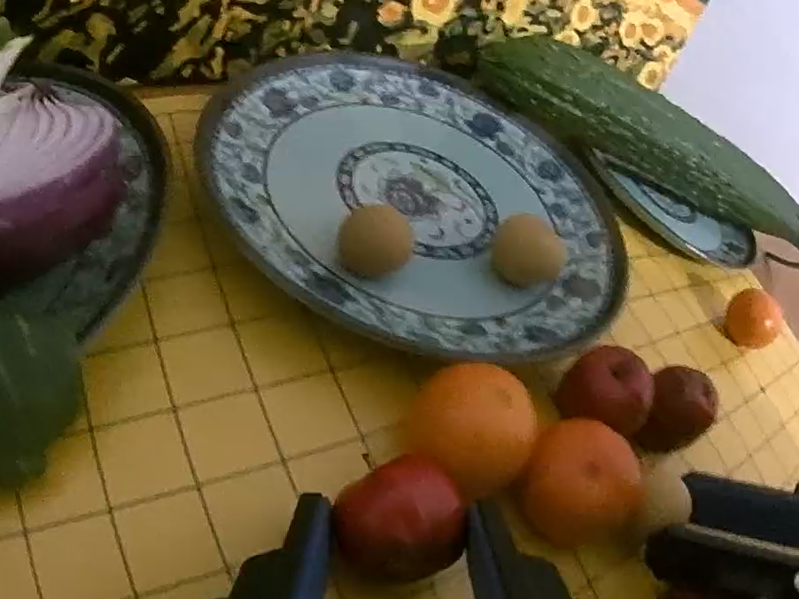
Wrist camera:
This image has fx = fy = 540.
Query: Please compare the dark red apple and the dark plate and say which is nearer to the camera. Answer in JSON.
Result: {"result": "dark red apple"}
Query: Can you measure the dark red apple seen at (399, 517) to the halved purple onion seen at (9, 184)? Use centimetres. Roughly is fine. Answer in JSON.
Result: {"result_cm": 11}
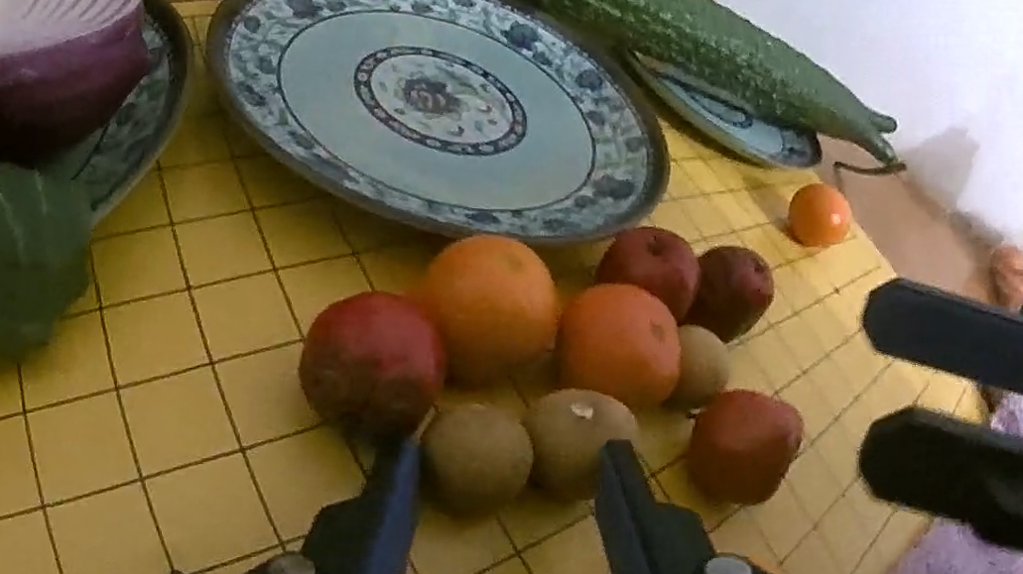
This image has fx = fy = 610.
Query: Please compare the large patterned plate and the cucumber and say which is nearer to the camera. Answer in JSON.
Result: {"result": "large patterned plate"}
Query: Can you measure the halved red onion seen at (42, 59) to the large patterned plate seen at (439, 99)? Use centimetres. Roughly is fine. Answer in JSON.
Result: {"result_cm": 14}
